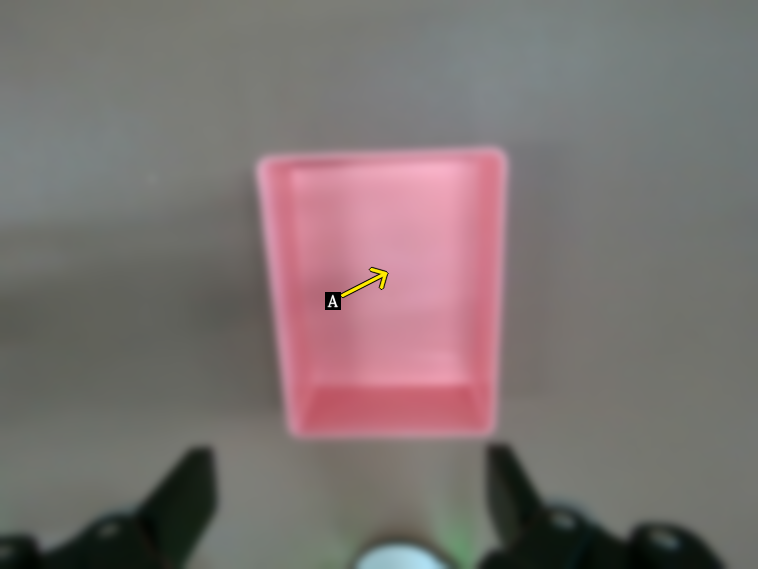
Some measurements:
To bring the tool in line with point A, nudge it right.
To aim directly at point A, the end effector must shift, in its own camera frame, up.
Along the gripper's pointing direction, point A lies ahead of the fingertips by 41.9 centimeters.
